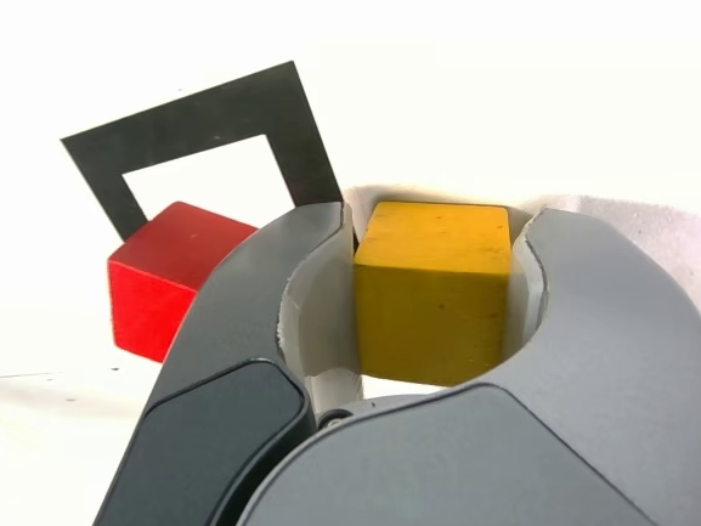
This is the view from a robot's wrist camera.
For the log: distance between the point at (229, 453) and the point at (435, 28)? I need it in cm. 11.3 centimeters
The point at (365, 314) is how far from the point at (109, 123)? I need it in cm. 11.4 centimeters
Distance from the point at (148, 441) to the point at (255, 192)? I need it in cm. 11.0 centimeters
